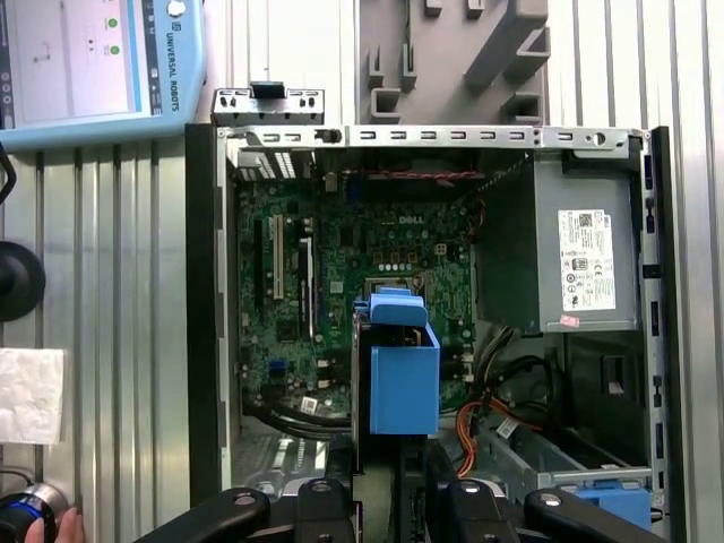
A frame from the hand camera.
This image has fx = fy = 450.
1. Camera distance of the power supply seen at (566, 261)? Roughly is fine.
13 inches.
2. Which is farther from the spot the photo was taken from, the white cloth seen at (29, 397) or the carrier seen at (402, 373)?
The white cloth.
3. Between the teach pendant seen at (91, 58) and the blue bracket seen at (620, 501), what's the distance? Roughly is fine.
24 inches.
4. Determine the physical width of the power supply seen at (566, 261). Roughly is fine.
6 inches.
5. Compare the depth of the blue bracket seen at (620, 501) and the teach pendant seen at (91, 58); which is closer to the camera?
The blue bracket.
